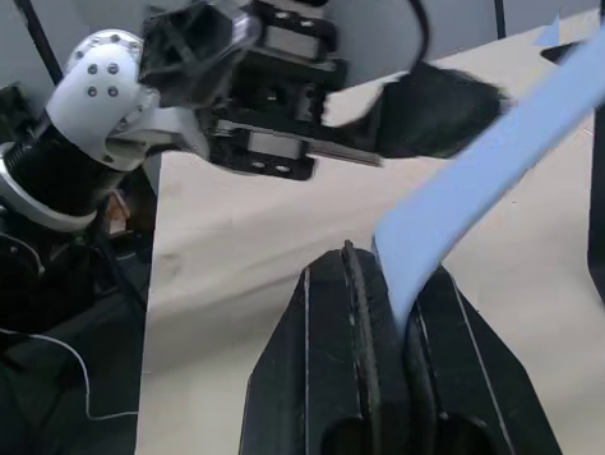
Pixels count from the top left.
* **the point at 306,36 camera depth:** 18.2 centimeters.
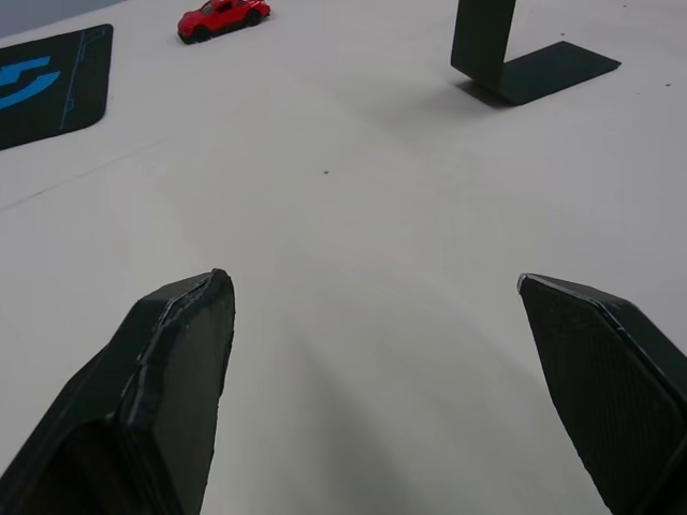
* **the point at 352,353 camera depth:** 17.1 centimeters.
